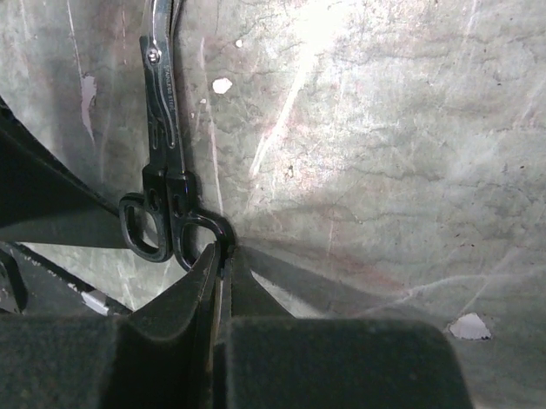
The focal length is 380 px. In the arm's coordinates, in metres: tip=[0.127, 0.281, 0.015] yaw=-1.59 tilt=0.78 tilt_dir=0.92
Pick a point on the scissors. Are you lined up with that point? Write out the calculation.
Scissors: at (167, 201)
Spot straight below the gripper: (234, 247)
Error right in the image ≈ -0.028 m
Error up in the image ≈ 0.015 m
Image right, in the arm's axes = (cos(yaw), sin(yaw)) = (cos(-1.59), sin(-1.59)) = (-0.019, -1.000)
Image up, in the arm's axes = (-sin(yaw), cos(yaw)) = (1.000, -0.019)
Move = error right × image right + error up × image up = -0.028 × (-0.019, -1.000) + 0.015 × (1.000, -0.019) = (0.016, 0.028) m
Target = tip + move = (0.127, 0.281) + (0.016, 0.028) = (0.143, 0.309) m
Distance to move = √(0.016² + 0.028²) = 0.032 m
Lined up (within 0.02 m)? 0.032 ≥ 0.02, so no
